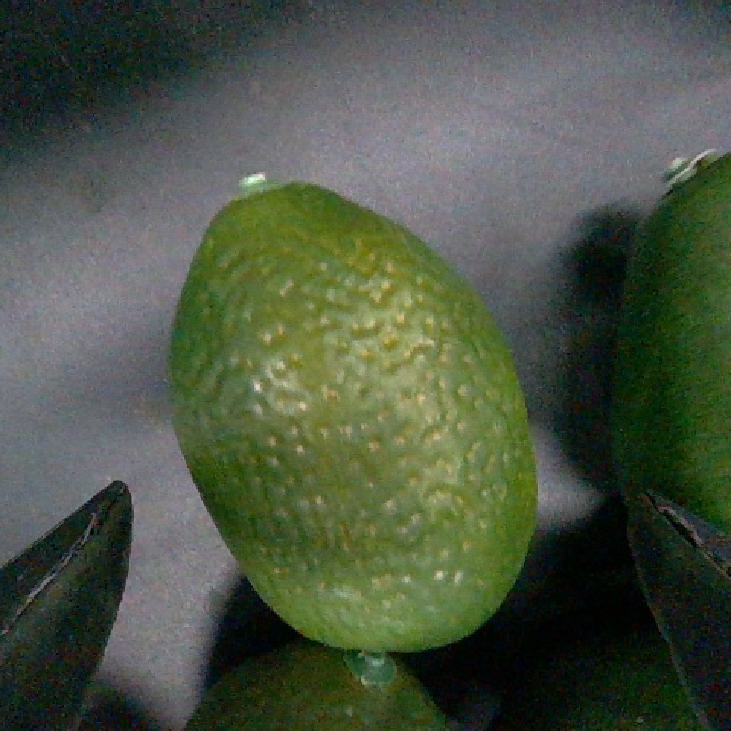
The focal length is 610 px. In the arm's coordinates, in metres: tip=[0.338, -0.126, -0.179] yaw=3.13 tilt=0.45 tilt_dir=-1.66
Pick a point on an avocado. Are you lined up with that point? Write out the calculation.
Avocado: pixel (355, 413)
Going straight down, the gripper lands at: (378, 508)
Gap right in the picture ~ -0.006 m
Gap up in the picture ~ 0.019 m
Picture right, in the arm's axes = (cos(yaw), sin(yaw)) = (cos(3.13), sin(3.13)) = (-1.000, 0.012)
Picture up, in the arm's axes = (-sin(yaw), cos(yaw)) = (-0.012, -1.000)
Move = gap right * picture right + gap up * picture up = -0.006 * (-1.000, 0.012) + 0.019 * (-0.012, -1.000) = (0.006, -0.019) m
New position = tip + move = (0.338, -0.126) + (0.006, -0.019) = (0.344, -0.145) m
Distance to move = sqrt(0.006**2 + (-0.019)**2) = 0.01992 m
Lined up (within 0.02 m)? 0.01992 < 0.02, so yes
